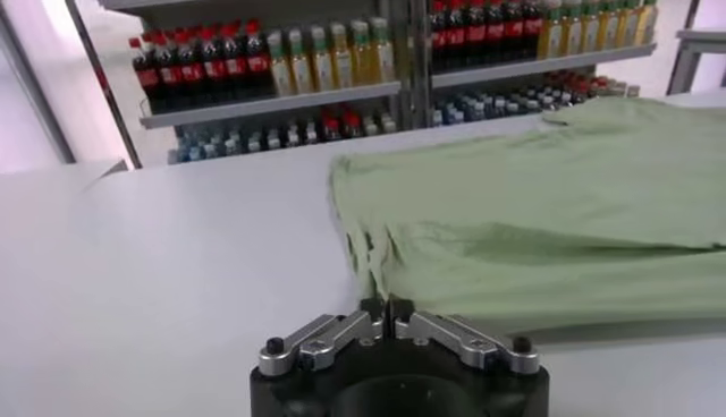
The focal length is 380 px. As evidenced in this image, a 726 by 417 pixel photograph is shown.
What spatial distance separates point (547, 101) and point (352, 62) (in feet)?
2.527

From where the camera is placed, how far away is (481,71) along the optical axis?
1.326m

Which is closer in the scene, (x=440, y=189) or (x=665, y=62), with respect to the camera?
(x=440, y=189)

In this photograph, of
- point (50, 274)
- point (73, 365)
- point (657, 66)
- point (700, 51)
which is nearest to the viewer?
point (73, 365)

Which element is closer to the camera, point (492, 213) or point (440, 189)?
point (492, 213)

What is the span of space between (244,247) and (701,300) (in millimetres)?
343

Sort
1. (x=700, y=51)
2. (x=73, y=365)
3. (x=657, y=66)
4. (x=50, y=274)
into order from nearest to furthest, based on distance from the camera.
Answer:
(x=73, y=365)
(x=50, y=274)
(x=700, y=51)
(x=657, y=66)

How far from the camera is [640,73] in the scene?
2.069 m

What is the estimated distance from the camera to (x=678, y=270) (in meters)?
0.260

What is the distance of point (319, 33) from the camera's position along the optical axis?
1259 millimetres

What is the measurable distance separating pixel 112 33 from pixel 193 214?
5.342ft

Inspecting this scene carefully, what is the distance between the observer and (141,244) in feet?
1.223

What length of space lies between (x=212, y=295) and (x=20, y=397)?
124 mm

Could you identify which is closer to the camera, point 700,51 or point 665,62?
point 700,51

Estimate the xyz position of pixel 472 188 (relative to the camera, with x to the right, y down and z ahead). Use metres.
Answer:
(0.117, -0.028, 0.400)

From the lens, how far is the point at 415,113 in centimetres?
130.0

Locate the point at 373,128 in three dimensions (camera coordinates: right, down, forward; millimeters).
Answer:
(40, -321, 1397)

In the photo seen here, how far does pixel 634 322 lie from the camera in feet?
0.761

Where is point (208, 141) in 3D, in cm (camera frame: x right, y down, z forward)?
(-60.7, -28.8, 146.0)

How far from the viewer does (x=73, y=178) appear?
1.802ft

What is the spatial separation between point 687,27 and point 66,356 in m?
1.857

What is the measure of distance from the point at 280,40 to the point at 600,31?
3.794 ft

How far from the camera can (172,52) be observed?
1.205 meters
